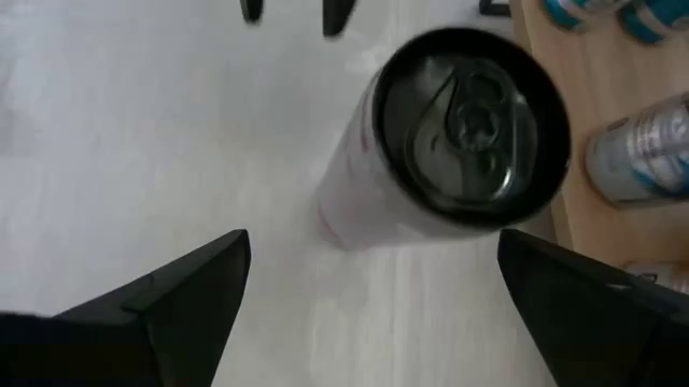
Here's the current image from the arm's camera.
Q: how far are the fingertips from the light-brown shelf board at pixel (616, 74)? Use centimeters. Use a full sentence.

The straight-line distance between the gripper tips and the light-brown shelf board at pixel (616, 74) is 24 cm.

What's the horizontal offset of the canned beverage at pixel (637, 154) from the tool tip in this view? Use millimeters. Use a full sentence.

The horizontal offset in the image from the tool tip to the canned beverage at pixel (637, 154) is 157 mm to the right.

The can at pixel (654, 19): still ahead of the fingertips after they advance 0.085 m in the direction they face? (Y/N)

Y

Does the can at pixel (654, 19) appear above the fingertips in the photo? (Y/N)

Y.

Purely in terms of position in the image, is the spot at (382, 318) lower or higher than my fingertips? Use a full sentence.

The spot at (382, 318) is lower in the image.

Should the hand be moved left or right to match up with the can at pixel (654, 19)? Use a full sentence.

The can at pixel (654, 19) is positioned to the gripper's right.

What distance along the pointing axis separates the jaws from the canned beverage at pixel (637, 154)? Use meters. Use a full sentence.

Along the tool axis, the canned beverage at pixel (637, 154) sits beyond the tool tip by 0.10 m.

